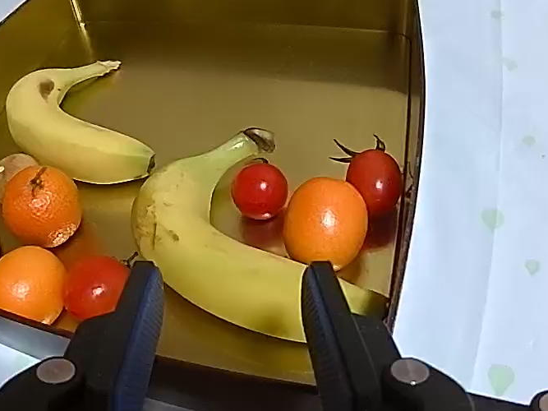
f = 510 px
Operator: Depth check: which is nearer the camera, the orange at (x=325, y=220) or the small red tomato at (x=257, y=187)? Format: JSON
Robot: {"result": "orange"}
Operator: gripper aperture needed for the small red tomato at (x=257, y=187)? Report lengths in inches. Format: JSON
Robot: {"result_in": 1.0}
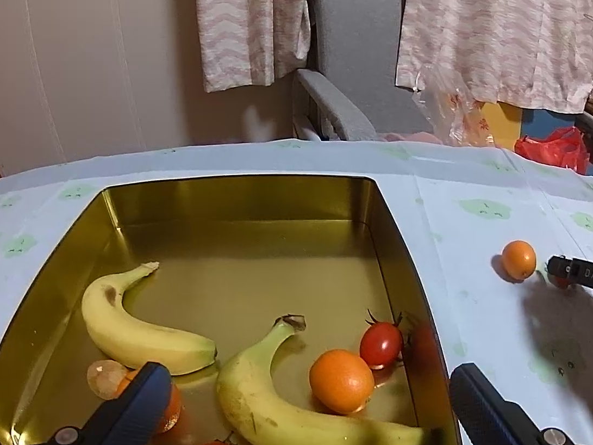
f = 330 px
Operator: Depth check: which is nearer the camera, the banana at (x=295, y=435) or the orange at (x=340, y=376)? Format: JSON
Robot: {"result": "banana"}
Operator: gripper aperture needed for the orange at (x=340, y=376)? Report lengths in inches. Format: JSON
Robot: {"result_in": 1.5}
